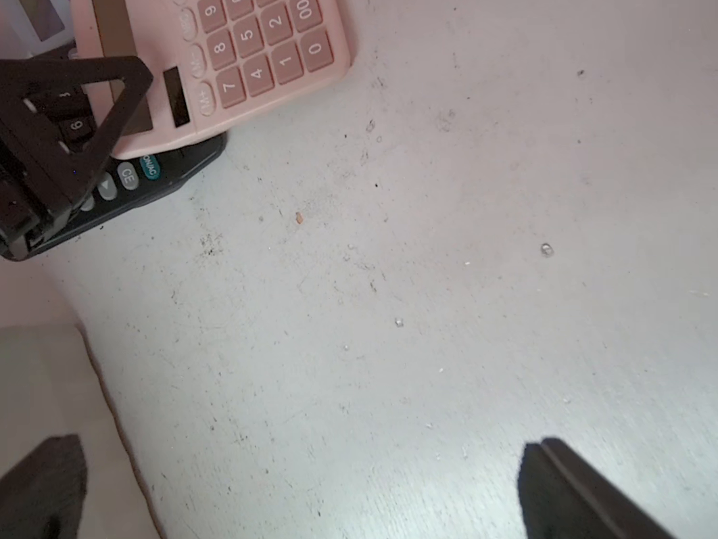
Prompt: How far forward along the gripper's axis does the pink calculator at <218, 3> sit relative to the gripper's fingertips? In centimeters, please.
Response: about 22.5cm

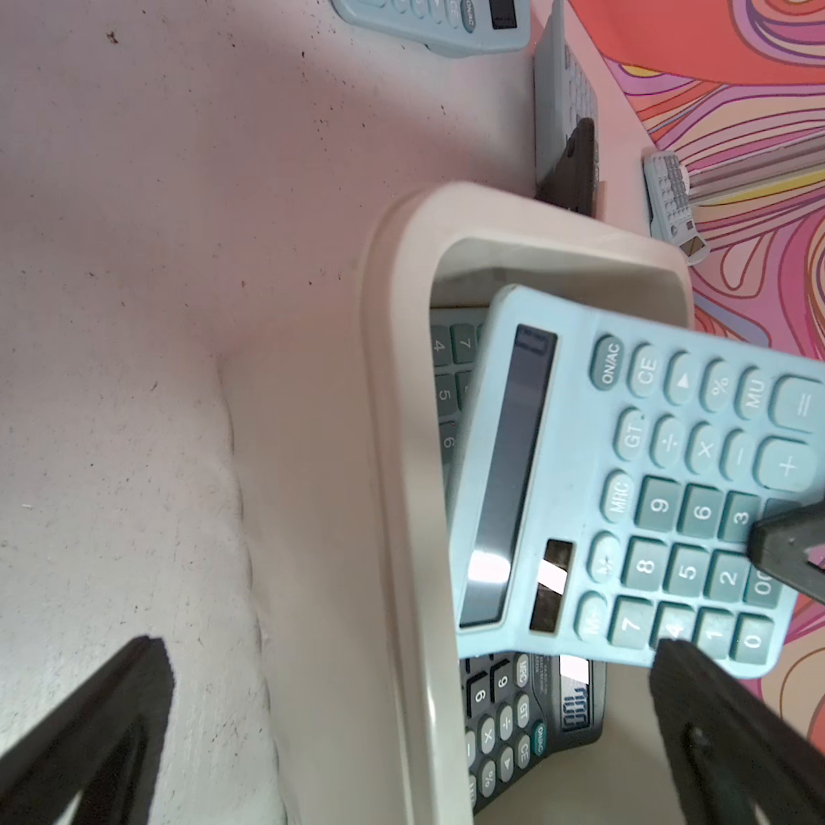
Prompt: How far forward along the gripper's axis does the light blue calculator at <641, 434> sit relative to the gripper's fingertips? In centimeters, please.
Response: about 8.1cm

